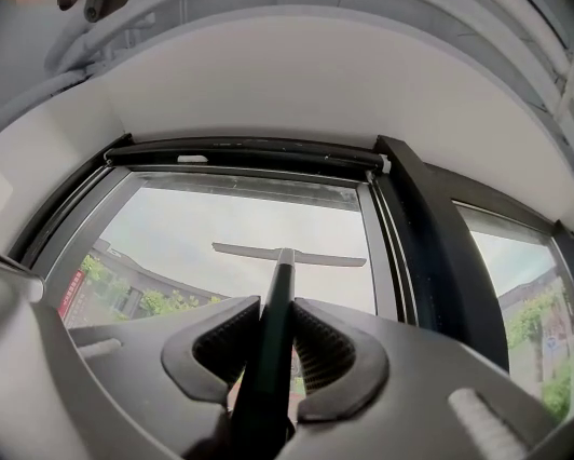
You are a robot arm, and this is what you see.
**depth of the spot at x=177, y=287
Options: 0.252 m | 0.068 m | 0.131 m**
0.252 m

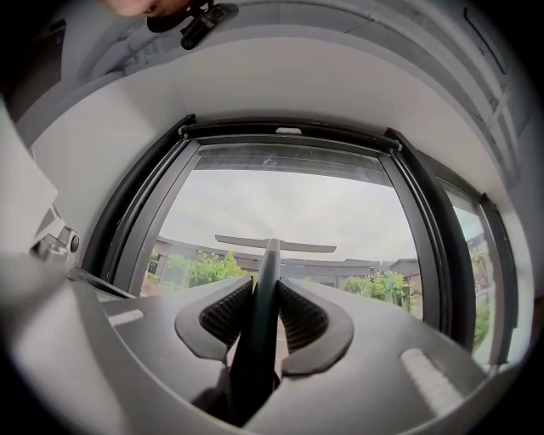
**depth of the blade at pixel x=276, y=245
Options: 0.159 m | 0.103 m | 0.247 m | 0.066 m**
0.159 m

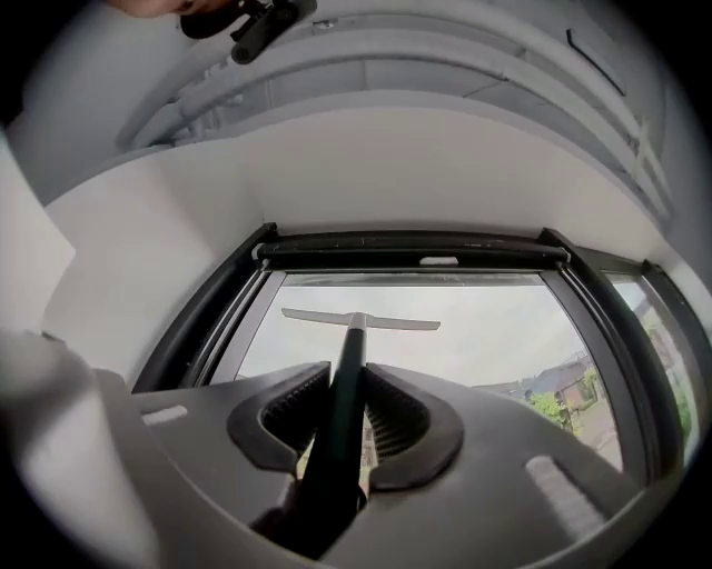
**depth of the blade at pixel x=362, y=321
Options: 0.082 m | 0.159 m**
0.159 m

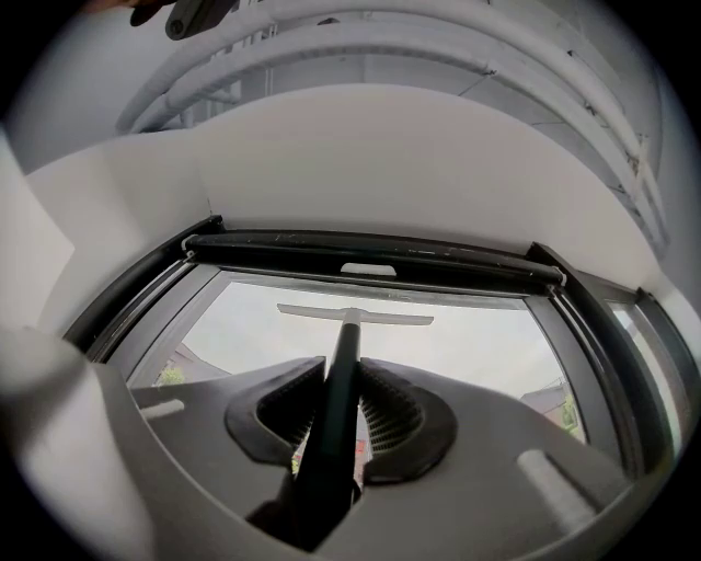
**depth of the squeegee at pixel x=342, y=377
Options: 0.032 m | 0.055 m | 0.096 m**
0.096 m

